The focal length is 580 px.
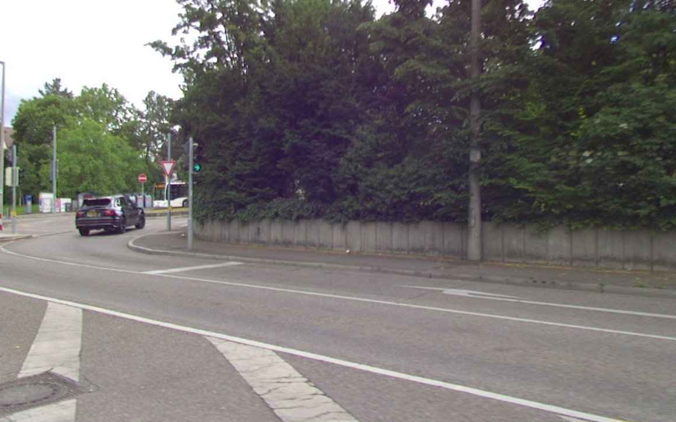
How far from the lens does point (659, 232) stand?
1163cm

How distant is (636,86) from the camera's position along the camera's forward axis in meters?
10.9

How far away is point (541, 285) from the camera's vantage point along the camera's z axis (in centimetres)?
1032

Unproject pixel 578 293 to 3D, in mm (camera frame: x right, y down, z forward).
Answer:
(3785, 1265, 9556)

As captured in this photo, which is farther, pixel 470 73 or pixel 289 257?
pixel 470 73

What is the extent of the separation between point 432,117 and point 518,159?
4633 mm

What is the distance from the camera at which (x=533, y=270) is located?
11.8 meters

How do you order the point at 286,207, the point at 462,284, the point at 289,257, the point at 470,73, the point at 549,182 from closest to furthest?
1. the point at 462,284
2. the point at 549,182
3. the point at 289,257
4. the point at 470,73
5. the point at 286,207

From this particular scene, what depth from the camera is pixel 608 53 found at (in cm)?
1184

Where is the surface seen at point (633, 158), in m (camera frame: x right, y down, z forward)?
(5.46, -0.94, 11.24)

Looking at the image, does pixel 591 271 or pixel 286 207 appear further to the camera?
pixel 286 207

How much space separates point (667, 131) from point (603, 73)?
210cm

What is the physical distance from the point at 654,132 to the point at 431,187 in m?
4.71

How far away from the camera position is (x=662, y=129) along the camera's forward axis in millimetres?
10855

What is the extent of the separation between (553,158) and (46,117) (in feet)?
253

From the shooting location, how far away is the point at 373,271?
40.5 feet

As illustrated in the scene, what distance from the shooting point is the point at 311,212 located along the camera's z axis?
1698cm

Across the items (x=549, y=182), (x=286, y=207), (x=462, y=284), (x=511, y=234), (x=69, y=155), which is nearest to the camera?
(x=462, y=284)

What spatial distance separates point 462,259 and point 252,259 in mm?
5115

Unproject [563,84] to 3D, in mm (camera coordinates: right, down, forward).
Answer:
(5319, -2918, 14177)

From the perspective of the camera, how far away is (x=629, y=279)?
1030 centimetres

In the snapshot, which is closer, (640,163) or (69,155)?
(640,163)

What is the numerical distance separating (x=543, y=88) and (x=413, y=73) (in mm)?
3319
